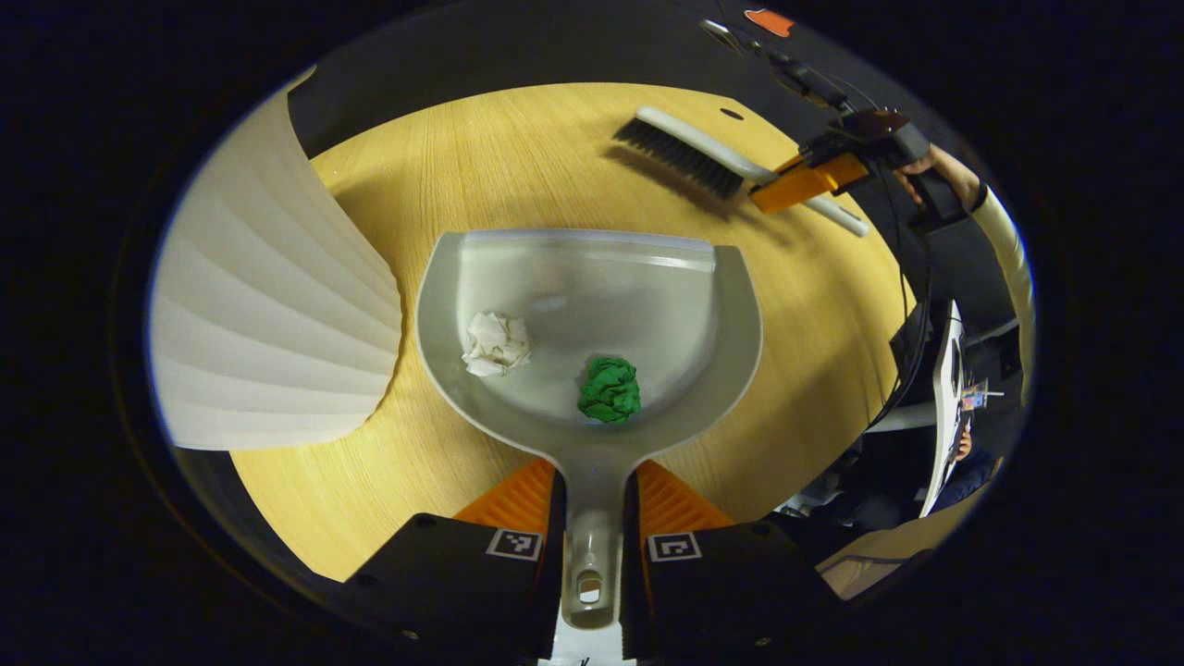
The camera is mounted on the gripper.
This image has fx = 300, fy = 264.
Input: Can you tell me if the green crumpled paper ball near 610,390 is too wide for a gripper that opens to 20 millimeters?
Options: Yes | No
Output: Yes
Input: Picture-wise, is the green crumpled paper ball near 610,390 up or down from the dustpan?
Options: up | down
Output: down
